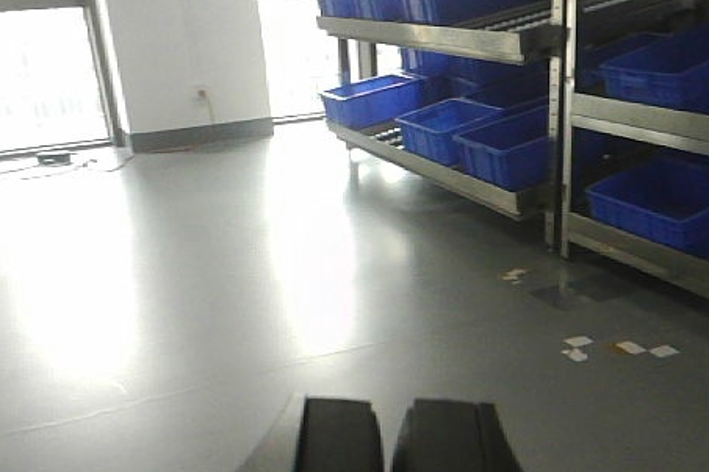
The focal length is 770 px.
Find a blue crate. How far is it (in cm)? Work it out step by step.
Pixel: (445, 114)
Edge pixels: (406, 147), (499, 114)
Size in the image = √((499 − 406)² + (147 − 114)²) = 99 px
Physical size ≈ 36.7 cm
Distance = focal length × physical size / size in the image = 770 × 36.7 / 99 = 285.4 cm
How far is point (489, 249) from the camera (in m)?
2.713
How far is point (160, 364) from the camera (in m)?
2.115
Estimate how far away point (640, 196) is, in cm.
237.7
